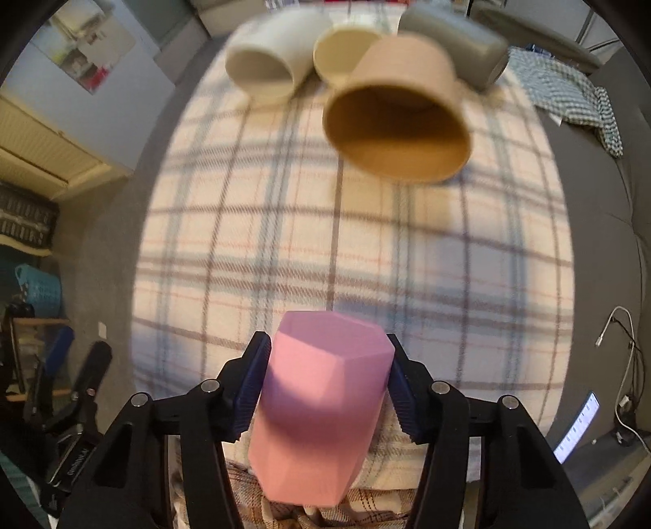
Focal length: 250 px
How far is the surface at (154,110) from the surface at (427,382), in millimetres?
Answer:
1498 millimetres
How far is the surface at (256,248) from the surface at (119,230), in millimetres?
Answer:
1096 millimetres
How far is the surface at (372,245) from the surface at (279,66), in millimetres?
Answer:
186 millimetres
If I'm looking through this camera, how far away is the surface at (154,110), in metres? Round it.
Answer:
0.86 metres
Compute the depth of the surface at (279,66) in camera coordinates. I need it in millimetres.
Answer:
168 millimetres
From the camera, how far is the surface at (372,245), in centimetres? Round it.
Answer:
16 centimetres
